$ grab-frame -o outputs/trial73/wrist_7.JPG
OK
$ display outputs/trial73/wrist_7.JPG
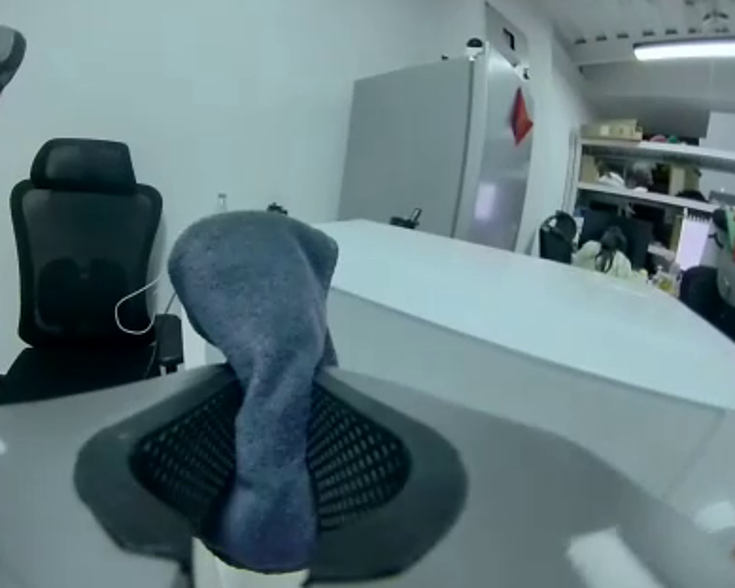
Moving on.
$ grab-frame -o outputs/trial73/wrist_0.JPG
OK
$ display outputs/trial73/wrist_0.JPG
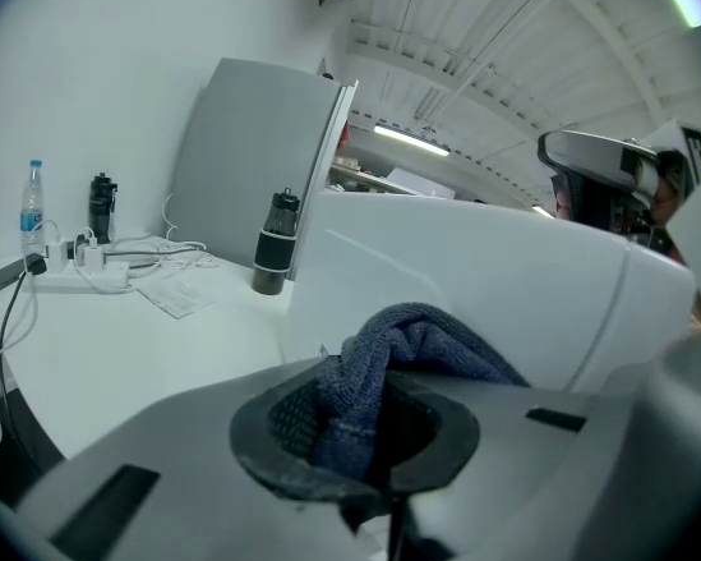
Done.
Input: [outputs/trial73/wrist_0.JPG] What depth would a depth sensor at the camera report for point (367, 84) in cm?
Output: Point (367, 84) sits about 187.0 cm away.
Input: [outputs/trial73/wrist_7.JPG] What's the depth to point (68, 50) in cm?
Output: Depth: 37.3 cm.
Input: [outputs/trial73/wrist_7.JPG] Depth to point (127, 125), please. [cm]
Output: Somewhere near 62.6 cm.
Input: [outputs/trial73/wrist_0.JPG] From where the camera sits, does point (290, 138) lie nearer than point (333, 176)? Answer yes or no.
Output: Yes.
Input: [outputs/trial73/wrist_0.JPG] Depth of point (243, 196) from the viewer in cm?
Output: It's 57.7 cm away.
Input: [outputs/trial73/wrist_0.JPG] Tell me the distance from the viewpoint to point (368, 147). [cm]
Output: 314.6 cm or so.
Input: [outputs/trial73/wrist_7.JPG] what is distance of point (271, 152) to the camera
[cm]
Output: The camera is 97.2 cm from point (271, 152).
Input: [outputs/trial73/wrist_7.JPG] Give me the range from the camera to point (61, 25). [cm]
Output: About 30.8 cm from the camera.
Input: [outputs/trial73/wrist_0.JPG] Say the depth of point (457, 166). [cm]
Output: Around 311.5 cm.
